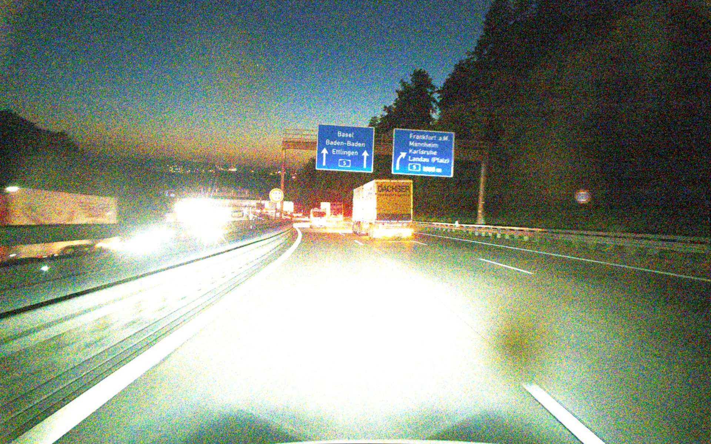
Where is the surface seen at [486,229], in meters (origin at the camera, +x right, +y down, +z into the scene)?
(10.34, 0.87, 49.56)

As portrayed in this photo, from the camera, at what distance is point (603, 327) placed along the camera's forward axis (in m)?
8.46

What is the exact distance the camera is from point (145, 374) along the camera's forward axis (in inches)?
233

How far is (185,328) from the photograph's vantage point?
8451mm

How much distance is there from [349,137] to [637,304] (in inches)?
1792

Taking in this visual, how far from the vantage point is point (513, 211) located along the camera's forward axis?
5240cm

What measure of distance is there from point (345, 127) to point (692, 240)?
3478 cm

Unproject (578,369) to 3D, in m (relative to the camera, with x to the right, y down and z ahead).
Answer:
(2.22, 1.47, 6.09)

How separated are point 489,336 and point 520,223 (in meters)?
44.3

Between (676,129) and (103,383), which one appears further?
(676,129)

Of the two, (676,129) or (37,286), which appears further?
(676,129)

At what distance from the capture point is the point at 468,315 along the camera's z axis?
9.47m

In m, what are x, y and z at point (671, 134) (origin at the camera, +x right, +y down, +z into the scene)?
(17.52, -4.50, 33.76)

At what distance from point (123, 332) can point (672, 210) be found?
2734 cm

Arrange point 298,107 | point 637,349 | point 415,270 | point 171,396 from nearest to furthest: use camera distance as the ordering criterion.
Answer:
point 171,396 → point 637,349 → point 415,270 → point 298,107

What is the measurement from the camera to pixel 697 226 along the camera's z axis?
24686mm

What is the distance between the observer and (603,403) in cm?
499

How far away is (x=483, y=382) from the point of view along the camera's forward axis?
5.64 metres

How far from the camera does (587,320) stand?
901cm

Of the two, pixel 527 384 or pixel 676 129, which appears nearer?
pixel 527 384

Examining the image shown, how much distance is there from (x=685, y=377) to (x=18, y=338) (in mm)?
6115

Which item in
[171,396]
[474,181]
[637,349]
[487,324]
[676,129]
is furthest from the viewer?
[474,181]

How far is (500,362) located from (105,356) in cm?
439
